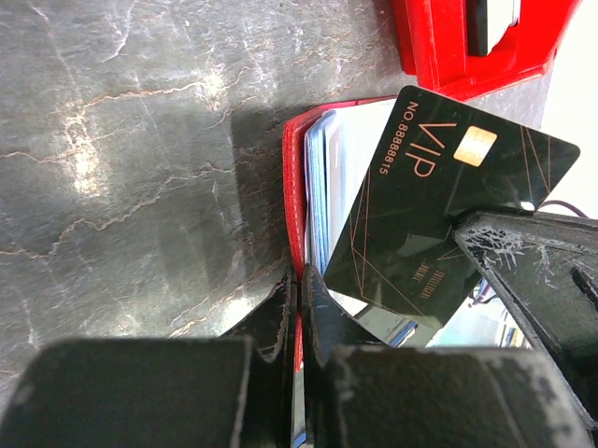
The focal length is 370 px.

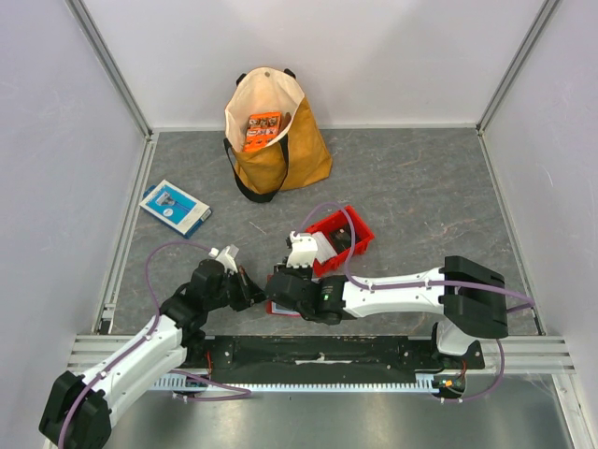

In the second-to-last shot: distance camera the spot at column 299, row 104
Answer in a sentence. The estimated depth of the spot at column 299, row 104 from the camera is 17.3 centimeters.
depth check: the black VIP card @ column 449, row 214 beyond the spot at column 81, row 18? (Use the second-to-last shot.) Yes.
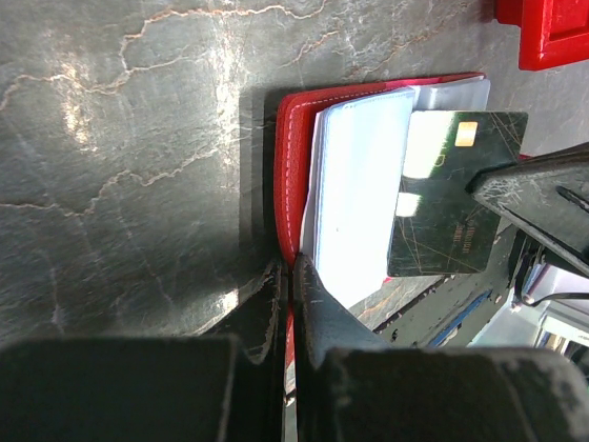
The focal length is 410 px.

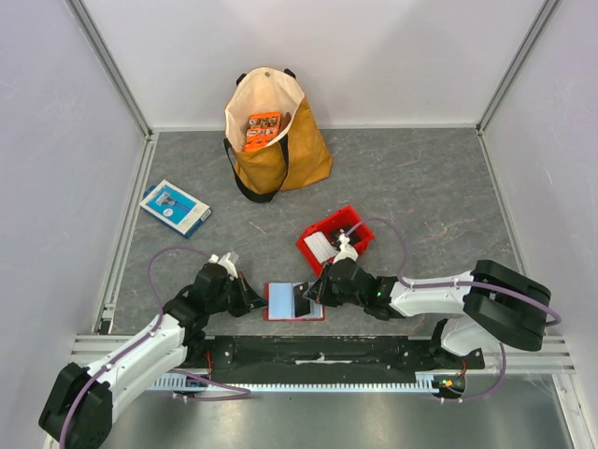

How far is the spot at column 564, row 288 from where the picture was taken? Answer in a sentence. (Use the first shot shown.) From where the picture was taken, the spot at column 564, row 288 is about 11.6 centimeters away.
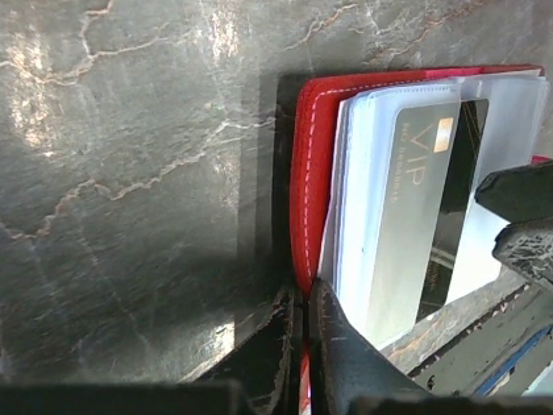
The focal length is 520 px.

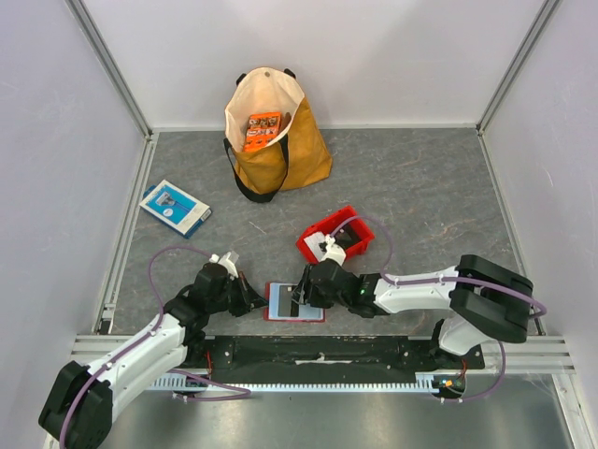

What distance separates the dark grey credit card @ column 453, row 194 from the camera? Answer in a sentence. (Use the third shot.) Relative to the camera, the dark grey credit card @ column 453, row 194 sits at a depth of 19.0 centimeters.
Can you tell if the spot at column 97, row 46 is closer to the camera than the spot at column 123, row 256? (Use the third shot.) Yes.
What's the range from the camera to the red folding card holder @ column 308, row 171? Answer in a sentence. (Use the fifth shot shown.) Measured from the camera, the red folding card holder @ column 308, row 171 is 12.8 centimeters away.
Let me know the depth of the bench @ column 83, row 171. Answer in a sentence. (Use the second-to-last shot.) The camera sees the bench @ column 83, row 171 at a depth of 10.0 centimeters.
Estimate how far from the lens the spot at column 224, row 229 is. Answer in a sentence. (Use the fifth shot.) The range from the camera to the spot at column 224, row 229 is 12.9 centimeters.
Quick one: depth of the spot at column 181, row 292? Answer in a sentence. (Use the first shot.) The spot at column 181, row 292 is at a depth of 14.8 centimeters.
